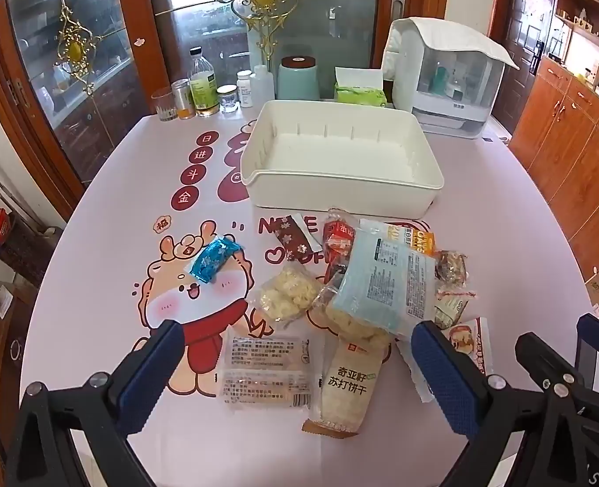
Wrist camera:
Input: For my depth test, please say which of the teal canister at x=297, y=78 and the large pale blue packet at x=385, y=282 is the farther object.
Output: teal canister
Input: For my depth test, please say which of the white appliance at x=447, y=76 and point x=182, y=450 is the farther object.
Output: white appliance at x=447, y=76
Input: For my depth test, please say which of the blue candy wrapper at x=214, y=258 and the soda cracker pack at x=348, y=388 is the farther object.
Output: blue candy wrapper
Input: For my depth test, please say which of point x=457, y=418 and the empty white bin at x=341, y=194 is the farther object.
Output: empty white bin at x=341, y=194
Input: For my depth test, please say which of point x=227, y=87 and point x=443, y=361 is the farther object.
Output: point x=227, y=87
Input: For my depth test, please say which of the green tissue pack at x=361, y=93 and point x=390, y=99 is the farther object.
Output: point x=390, y=99
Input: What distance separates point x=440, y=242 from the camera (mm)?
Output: 406
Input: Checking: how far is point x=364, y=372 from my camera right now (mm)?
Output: 282
